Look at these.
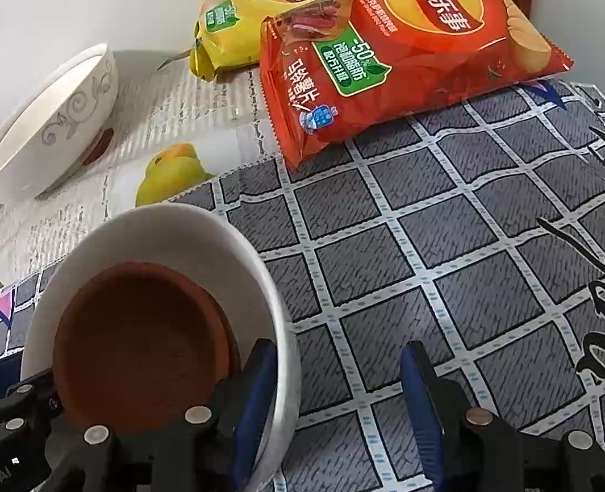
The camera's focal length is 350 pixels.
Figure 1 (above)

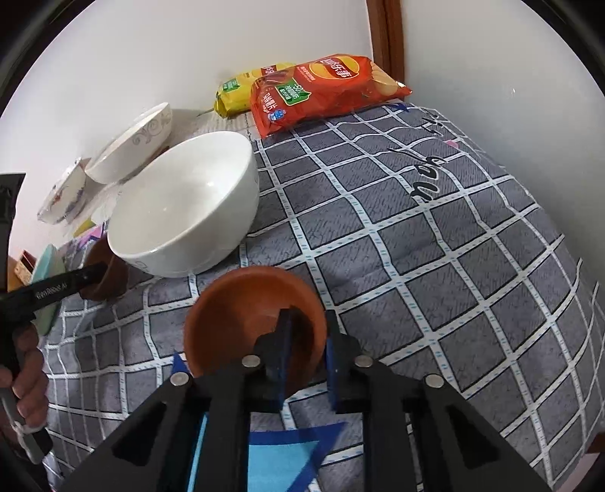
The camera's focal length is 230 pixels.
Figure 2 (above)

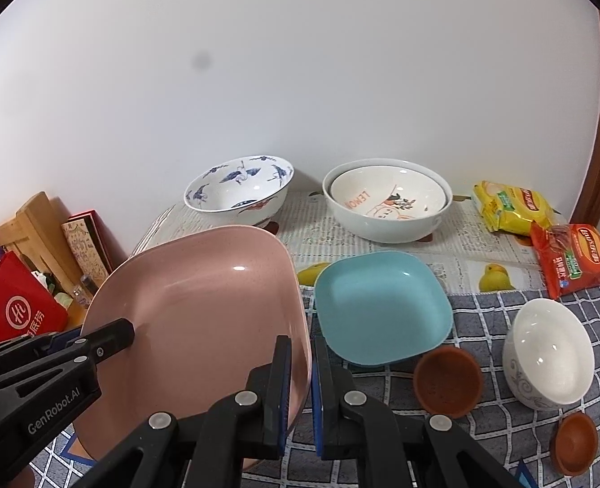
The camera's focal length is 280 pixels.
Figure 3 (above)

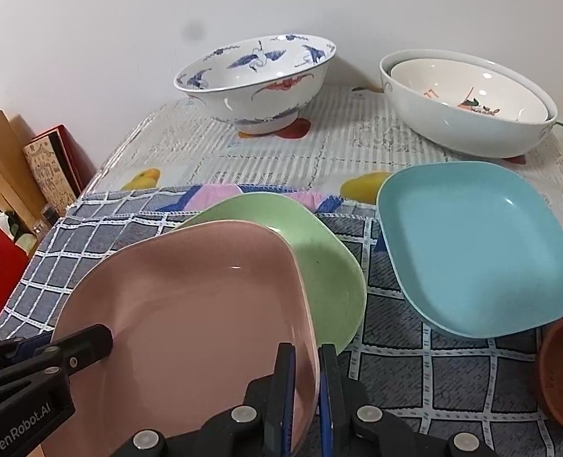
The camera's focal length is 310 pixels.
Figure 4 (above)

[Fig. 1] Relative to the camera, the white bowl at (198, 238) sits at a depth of 5 inches.
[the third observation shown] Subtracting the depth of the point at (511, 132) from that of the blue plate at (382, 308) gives -3 inches.
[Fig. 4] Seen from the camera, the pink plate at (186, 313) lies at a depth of 7 inches.
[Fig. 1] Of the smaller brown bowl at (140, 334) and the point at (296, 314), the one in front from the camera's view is the smaller brown bowl at (140, 334).
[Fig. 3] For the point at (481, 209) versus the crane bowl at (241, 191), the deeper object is the crane bowl at (241, 191).
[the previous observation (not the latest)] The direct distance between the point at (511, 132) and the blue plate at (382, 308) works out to 17 inches.
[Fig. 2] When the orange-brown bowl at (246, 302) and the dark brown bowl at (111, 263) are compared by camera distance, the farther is the dark brown bowl.
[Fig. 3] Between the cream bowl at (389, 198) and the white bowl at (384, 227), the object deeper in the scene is the cream bowl.
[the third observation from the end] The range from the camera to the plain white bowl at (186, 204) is 7 inches.
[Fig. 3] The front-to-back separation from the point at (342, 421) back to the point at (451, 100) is 12 inches.
